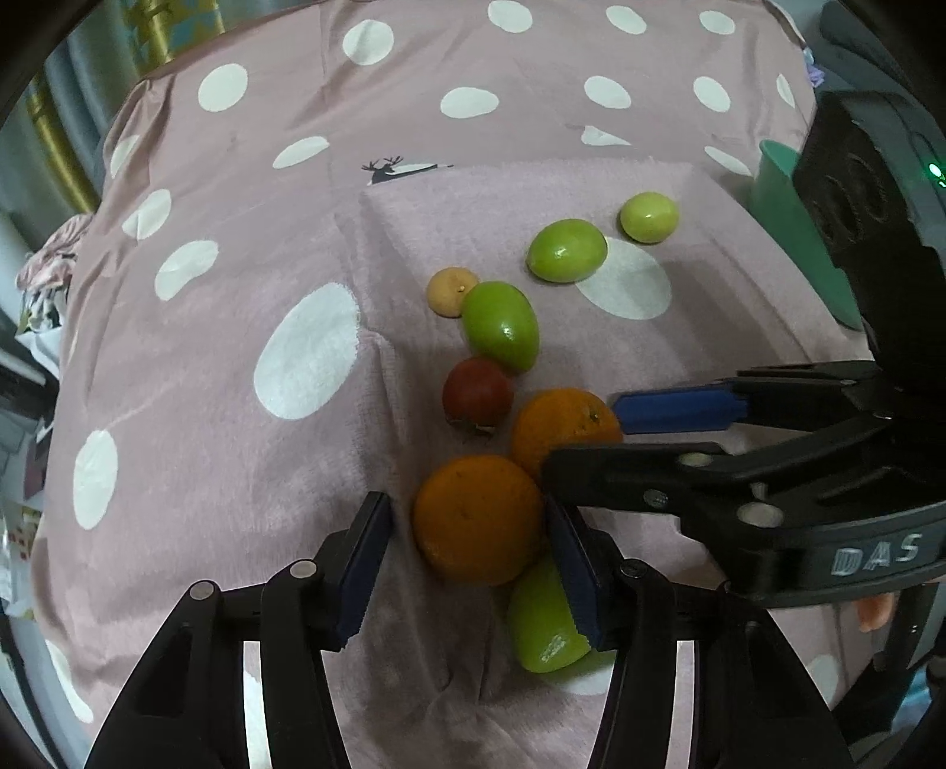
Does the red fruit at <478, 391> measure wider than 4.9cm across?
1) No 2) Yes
1
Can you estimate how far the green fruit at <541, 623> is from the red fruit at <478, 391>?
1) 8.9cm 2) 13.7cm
1
